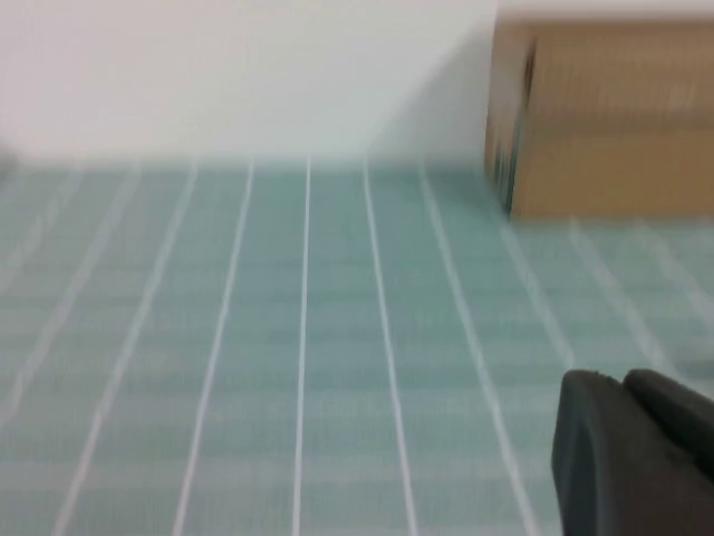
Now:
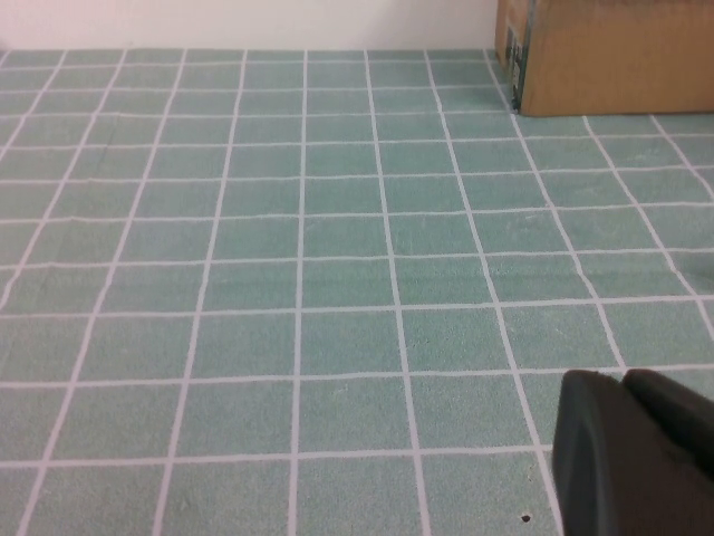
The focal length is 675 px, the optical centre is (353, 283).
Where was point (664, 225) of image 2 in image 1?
[652, 318]
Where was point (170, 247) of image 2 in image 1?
[175, 339]
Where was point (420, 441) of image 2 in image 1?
[417, 530]
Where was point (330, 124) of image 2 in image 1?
[331, 225]
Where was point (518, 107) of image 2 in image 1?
[508, 209]
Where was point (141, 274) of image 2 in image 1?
[145, 365]
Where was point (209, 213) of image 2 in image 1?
[213, 308]
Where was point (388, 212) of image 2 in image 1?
[386, 306]
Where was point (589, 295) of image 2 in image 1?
hidden
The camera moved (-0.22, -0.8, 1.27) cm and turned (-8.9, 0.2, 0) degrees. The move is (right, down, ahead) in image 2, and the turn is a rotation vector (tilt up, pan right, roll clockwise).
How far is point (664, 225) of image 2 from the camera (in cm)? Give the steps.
Same point in image 1: (652, 318)
Lens distortion: small
Corrected for the turn = (652, 318) rotated by (8.9, -0.2, 0) degrees = (650, 213)
Shift in x = 650 - 664 = -14 px
Pixels from centre = 650 - 353 = 297 px
Depth = (focal length * move right - pixels from centre * move ahead) / shift = (675 * (-0.22) - 297 * 1.27) / (-14) = (-148.5 - 377.19) / (-14) = -525.69 / (-14) = 37.5 cm
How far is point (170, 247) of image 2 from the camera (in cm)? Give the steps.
Same point in image 1: (175, 339)
Lens distortion: small
Corrected for the turn = (175, 339) rotated by (8.9, -0.2, 0) degrees = (173, 234)
Shift in y = 234 - 247 = -13 px
Pixels from centre = 234 - 283 = -49 px
Depth = (focal length * move down - pixels from centre * move ahead) / shift = (675 * (-0.8) - (-49) * 1.27) / (-13) = (-540 - (-62.23)) / (-13) = -477.77 / (-13) = 36.8 cm
